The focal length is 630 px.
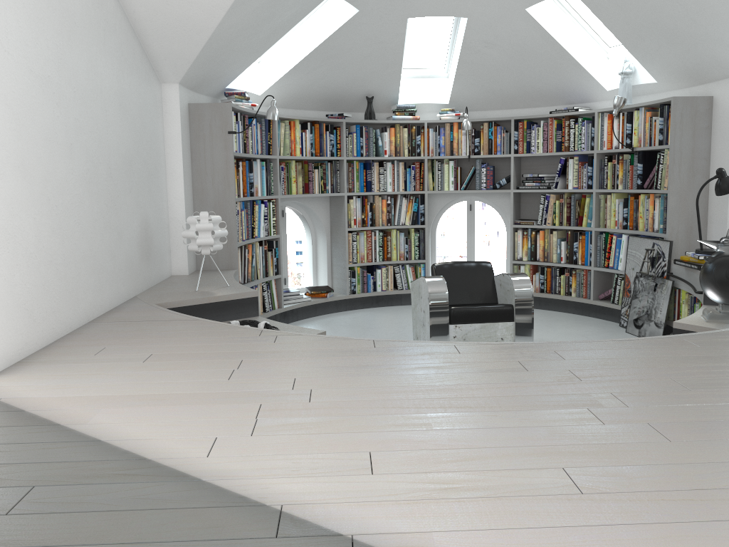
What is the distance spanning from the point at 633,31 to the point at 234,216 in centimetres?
364

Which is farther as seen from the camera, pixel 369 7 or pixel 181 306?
pixel 369 7

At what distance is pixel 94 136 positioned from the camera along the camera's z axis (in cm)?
346

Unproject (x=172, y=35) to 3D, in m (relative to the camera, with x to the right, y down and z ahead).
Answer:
(-1.29, -1.48, 4.25)

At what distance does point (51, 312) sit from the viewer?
291 cm

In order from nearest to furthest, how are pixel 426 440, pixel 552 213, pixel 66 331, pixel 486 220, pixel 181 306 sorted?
pixel 426 440 → pixel 66 331 → pixel 181 306 → pixel 552 213 → pixel 486 220

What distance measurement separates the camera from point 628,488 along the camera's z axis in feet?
4.77

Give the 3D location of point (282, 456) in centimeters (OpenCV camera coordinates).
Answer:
(-22, 53, 165)

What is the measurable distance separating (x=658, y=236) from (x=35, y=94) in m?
4.88

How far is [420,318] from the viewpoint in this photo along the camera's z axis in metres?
5.07

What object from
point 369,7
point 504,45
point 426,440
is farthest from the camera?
point 504,45

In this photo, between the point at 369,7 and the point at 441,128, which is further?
the point at 441,128

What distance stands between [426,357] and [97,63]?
8.18 feet

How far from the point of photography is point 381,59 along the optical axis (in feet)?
20.9

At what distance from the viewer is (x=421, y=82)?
7.07 metres

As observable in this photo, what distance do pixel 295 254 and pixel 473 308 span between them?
76.3 feet

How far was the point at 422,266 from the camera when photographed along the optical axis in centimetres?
713

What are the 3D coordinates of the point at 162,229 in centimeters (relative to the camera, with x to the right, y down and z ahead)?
(-152, -19, 474)

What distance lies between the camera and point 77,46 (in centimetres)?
326

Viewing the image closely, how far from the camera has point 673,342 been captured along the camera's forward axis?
271 centimetres

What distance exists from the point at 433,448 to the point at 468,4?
5.07m

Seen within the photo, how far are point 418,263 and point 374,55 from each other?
2.40 m

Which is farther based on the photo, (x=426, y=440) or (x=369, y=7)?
(x=369, y=7)
